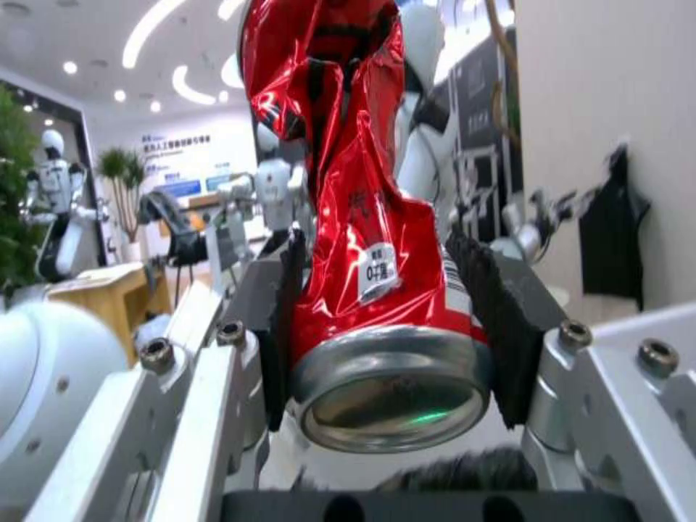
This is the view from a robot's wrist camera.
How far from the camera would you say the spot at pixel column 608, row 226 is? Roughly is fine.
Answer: About 49 in.
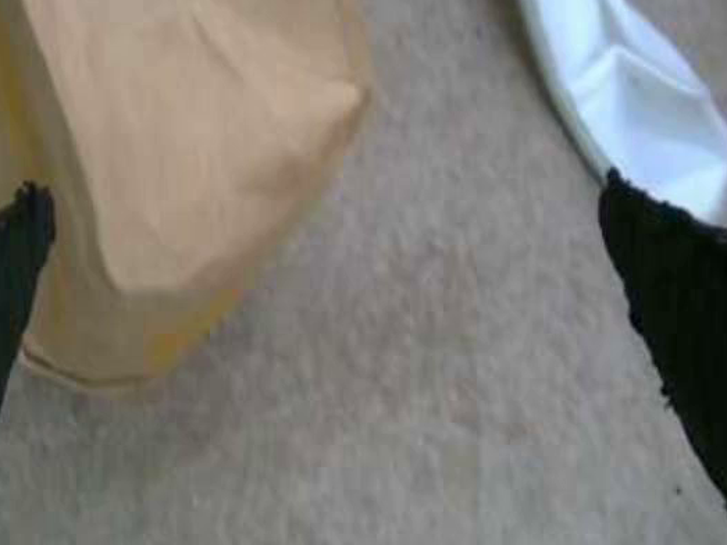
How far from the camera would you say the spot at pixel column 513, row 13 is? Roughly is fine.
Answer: About 15 in.
